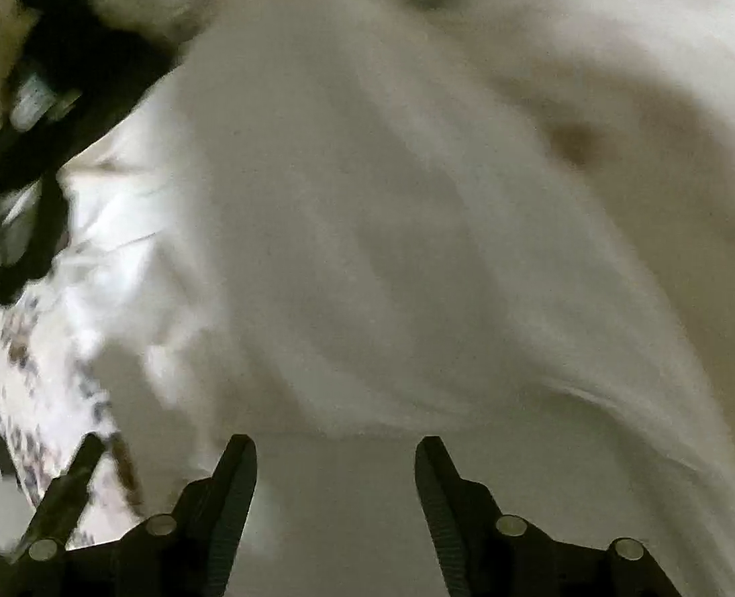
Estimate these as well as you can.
The distance between the lens and the spot at pixel [387, 412] is 180 mm.
Relative to the camera, the spot at pixel [621, 452] sits at a depth of 132 mm.
In camera coordinates, the spot at pixel [140, 330] has a depth of 270 mm.
In this image, the depth of the spot at pixel [199, 314] is roughly 235 mm.
